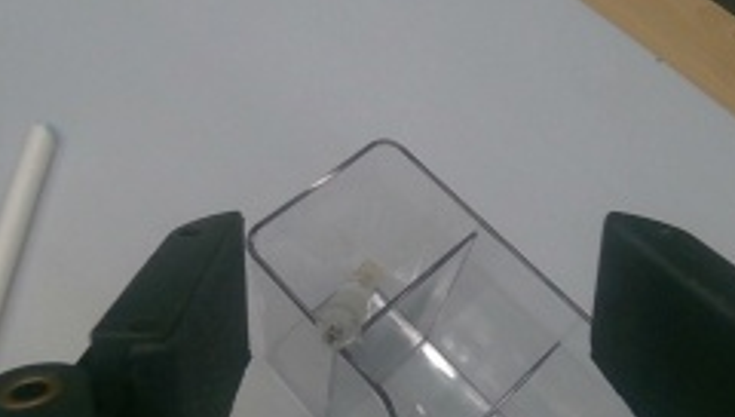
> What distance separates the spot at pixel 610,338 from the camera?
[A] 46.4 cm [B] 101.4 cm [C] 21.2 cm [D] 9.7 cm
D
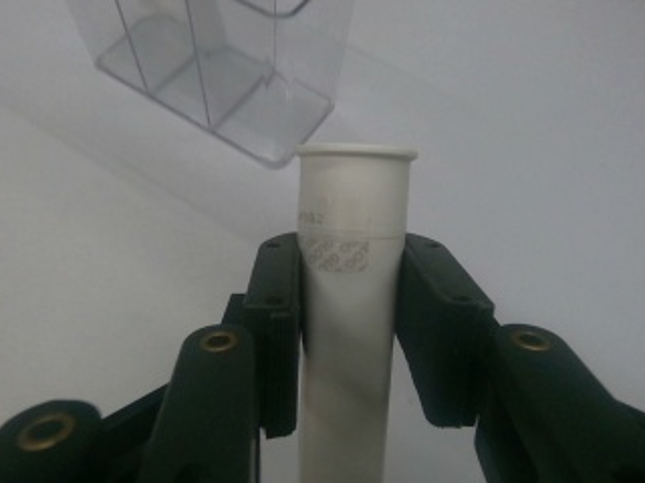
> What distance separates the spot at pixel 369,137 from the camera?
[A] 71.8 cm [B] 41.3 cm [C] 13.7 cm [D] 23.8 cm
D
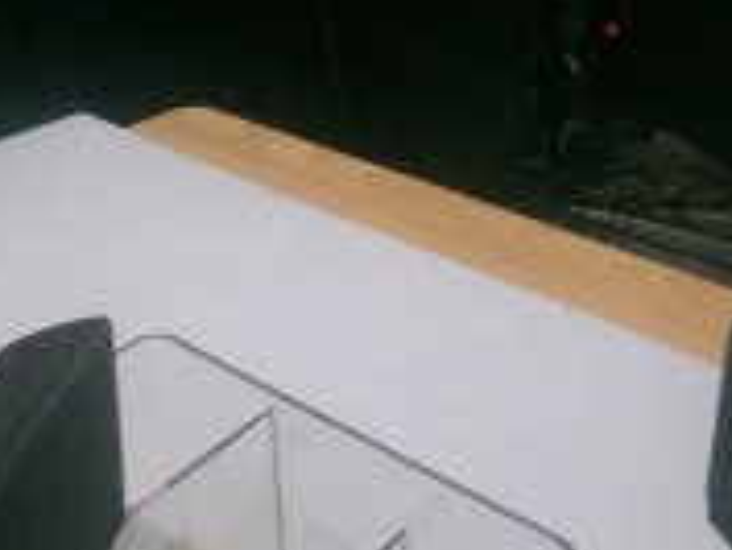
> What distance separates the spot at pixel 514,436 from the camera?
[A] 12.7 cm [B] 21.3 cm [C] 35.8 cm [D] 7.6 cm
C
